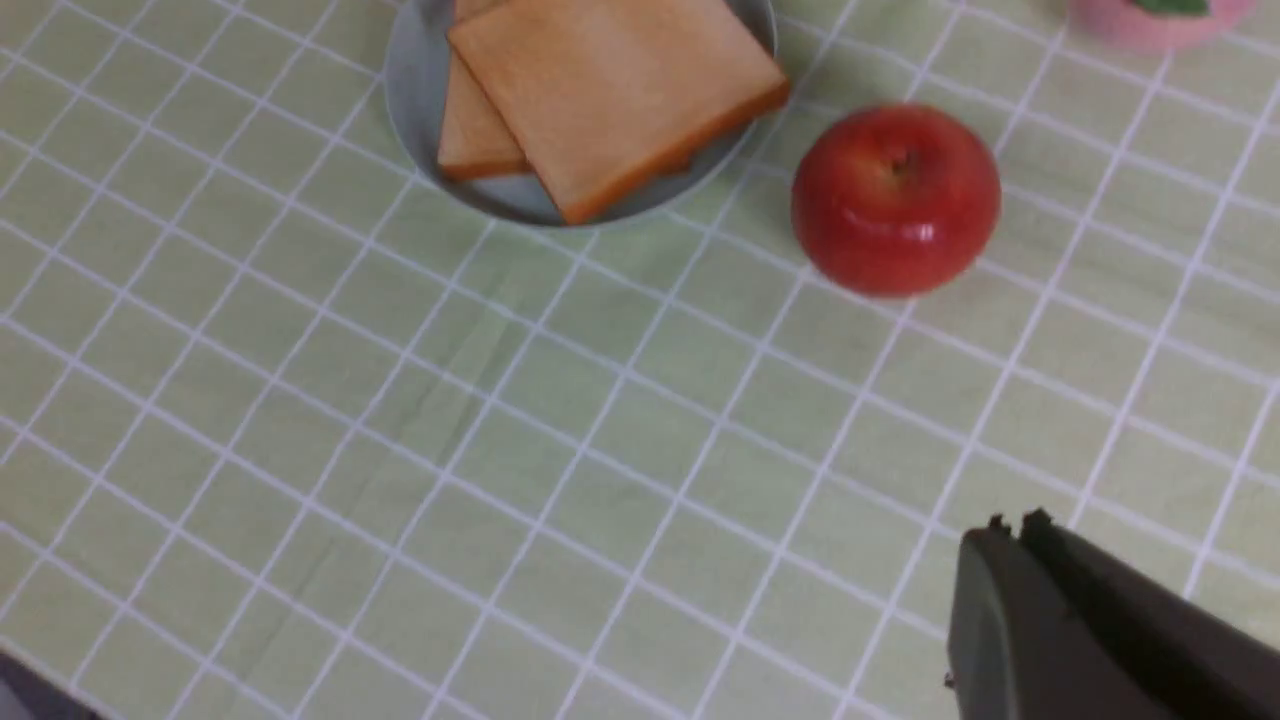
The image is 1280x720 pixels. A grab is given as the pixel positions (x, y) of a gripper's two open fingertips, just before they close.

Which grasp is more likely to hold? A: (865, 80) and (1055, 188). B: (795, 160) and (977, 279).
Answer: B

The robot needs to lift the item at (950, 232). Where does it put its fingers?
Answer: [[782, 188], [1007, 233]]

